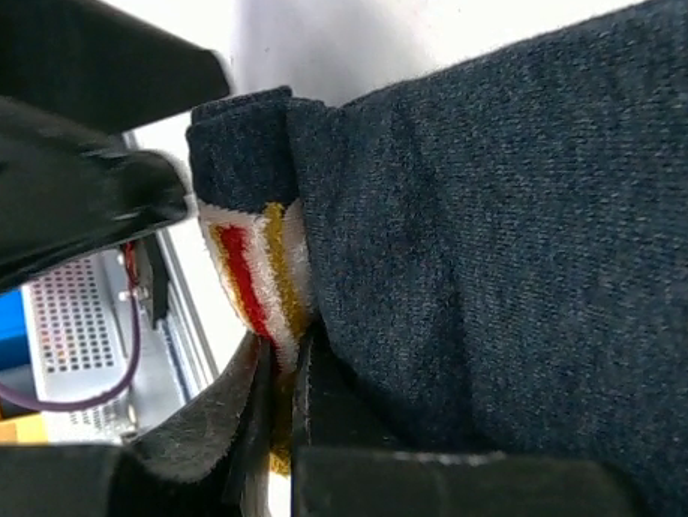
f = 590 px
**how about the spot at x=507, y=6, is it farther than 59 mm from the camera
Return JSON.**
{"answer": true}

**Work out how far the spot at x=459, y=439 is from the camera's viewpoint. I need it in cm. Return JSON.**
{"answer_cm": 10.1}

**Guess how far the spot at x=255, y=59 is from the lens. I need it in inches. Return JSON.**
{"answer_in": 7.1}

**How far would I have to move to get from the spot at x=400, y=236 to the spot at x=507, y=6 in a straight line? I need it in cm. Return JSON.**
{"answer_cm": 3.8}

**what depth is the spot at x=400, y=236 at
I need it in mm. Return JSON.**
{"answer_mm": 100}

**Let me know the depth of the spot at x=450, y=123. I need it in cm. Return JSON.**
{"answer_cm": 9.0}

